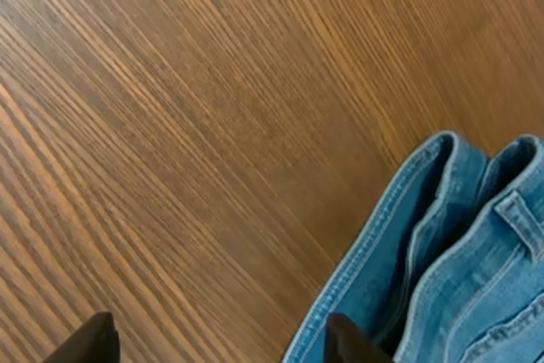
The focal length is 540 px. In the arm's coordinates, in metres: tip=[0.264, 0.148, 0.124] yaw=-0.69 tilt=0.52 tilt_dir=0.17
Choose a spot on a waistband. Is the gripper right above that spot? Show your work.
Waistband: pixel (488, 263)
Spot straight below the gripper: (106, 207)
Error right in the picture ≈ 0.186 m
Error up in the picture ≈ -0.033 m
Picture right, in the arm's axes = (cos(yaw), sin(yaw)) = (cos(-0.69), sin(-0.69)) = (0.771, -0.637)
Picture up, in the arm's axes = (-sin(yaw), cos(yaw)) = (0.637, 0.771)
Move = error right × picture right + error up × picture up = 0.186 × (0.771, -0.637) + (-0.033) × (0.637, 0.771) = (0.122, -0.144) m
Target = tip + move = (0.264, 0.148) + (0.122, -0.144) = (0.386, 0.004) m
Distance to move = √(0.122² + (-0.144)²) = 0.189 m
Lined up (within 0.02 m)? 0.189 ≥ 0.02, so no
